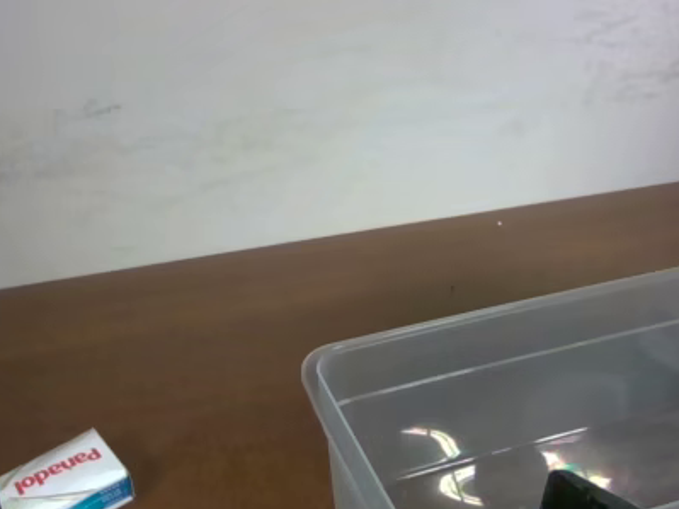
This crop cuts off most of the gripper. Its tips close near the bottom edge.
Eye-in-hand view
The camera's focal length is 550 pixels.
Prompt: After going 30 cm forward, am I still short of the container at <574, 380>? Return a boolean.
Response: False

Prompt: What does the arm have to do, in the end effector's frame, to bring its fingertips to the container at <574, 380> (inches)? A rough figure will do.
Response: Right by 7 in, down by 4 in and forward by 8 in

